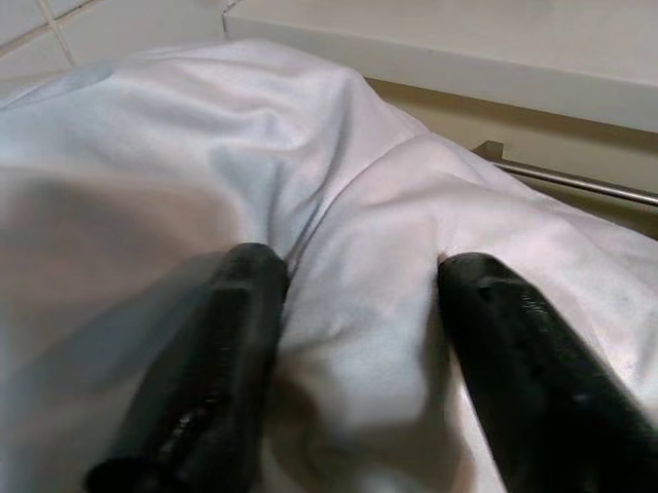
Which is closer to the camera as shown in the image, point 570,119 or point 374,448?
point 374,448

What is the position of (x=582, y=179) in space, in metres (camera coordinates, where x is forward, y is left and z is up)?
(0.314, -0.192, 0.047)

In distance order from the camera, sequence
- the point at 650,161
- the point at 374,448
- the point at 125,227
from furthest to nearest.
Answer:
the point at 650,161, the point at 125,227, the point at 374,448

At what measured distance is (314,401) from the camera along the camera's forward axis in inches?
3.00

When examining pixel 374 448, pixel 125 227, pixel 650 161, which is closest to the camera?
pixel 374 448

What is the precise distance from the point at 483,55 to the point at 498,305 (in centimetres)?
30.8

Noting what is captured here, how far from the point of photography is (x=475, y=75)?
317 mm

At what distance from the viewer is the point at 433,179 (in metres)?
0.13

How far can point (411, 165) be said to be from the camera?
0.418 ft

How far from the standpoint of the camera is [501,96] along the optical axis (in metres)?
0.32

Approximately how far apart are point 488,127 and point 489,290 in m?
0.28

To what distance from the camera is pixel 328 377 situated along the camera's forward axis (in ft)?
0.25

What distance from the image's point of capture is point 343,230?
101 millimetres

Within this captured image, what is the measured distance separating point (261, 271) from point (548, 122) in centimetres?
29.7

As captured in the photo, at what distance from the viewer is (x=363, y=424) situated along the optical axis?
74 millimetres

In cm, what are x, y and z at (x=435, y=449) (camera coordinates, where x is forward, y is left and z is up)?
(7.5, -1.9, -3.8)

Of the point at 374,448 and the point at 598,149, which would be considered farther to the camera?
the point at 598,149

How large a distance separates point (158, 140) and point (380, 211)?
6.2 centimetres

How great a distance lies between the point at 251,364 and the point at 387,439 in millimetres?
29

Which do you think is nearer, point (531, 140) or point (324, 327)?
point (324, 327)

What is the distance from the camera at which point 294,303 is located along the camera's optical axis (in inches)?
3.50

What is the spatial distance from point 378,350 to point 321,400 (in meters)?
0.01

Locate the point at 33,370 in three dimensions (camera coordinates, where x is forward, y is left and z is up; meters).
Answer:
(0.076, 0.055, -0.024)
